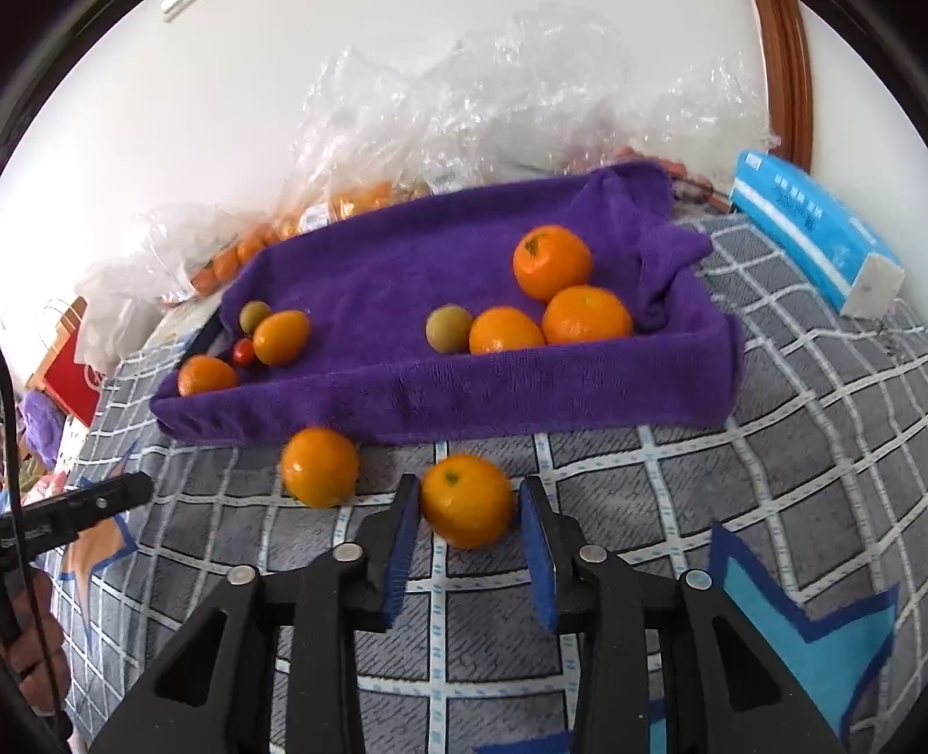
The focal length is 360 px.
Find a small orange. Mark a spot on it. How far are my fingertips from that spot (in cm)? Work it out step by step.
Where the fingertips would meet: at (473, 493), depth: about 12.9 cm
Small orange: at (467, 500), depth: about 10.0 cm
Ahead = object depth - fingertip depth = 10.0 - 12.9 = -2.9 cm
Right of the fingertips: about -0.2 cm
Down from the fingertips: about -0.6 cm
Total distance = sqrt(ahead^2 + right^2 + down^2) = sqrt((-2.9)^2 + (-0.2)^2 + (-0.6)^2) = 3.0 cm
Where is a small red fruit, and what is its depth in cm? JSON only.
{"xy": [243, 349], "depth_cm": 19.7}
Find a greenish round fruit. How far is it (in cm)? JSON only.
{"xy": [449, 329], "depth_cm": 16.7}
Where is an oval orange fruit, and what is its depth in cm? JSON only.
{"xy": [281, 336], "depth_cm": 19.1}
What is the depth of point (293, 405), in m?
0.15
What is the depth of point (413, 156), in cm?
28.7
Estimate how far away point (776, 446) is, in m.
0.10
